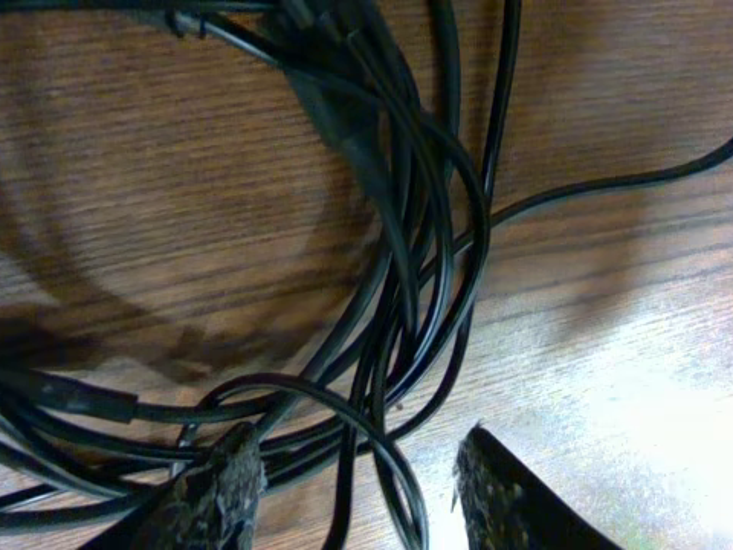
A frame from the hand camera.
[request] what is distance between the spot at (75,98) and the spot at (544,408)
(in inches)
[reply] about 6 inches
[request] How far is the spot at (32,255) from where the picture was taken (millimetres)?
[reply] about 98 millimetres
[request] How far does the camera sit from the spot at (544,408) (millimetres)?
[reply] about 172 millimetres
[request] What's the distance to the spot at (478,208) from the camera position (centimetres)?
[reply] about 12 centimetres
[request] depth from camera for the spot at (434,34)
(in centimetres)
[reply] about 11 centimetres
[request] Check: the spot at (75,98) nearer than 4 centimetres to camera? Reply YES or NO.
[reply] NO
